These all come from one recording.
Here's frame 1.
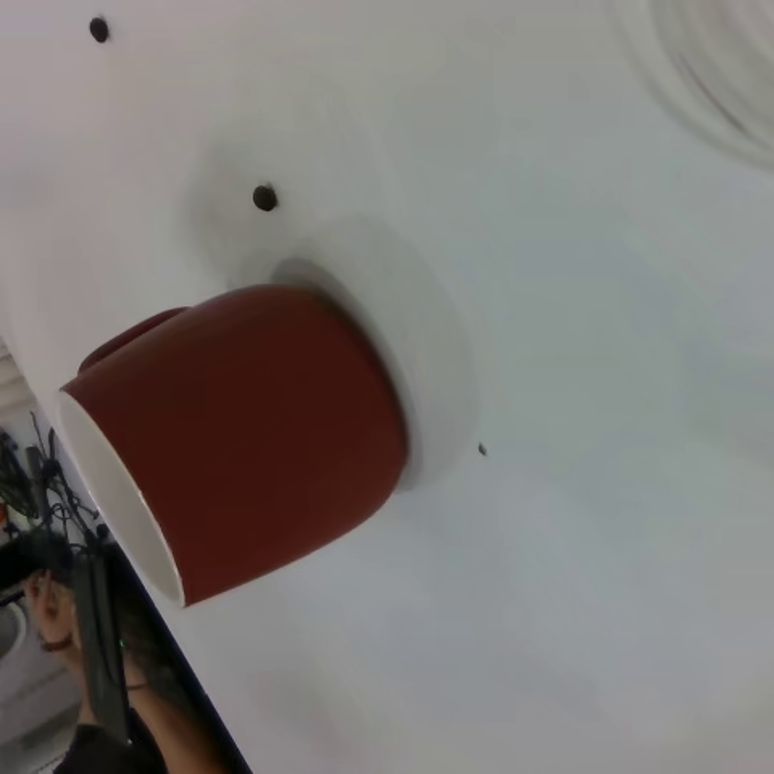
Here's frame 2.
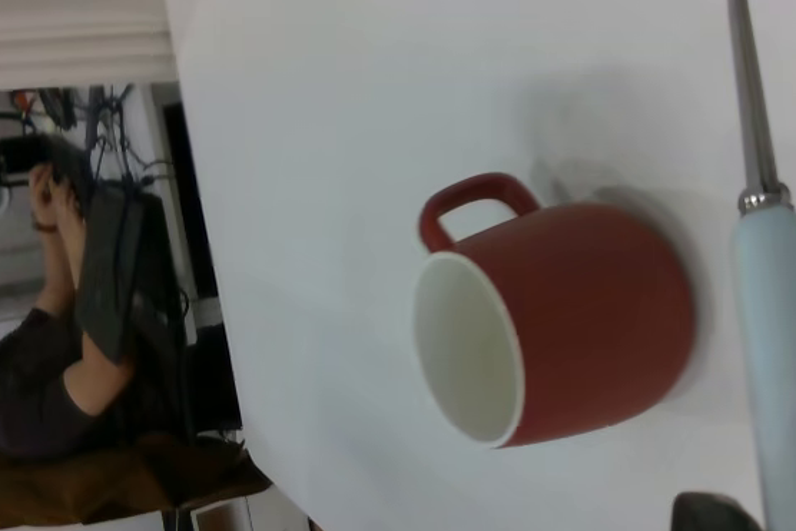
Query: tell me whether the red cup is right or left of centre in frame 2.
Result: Right.
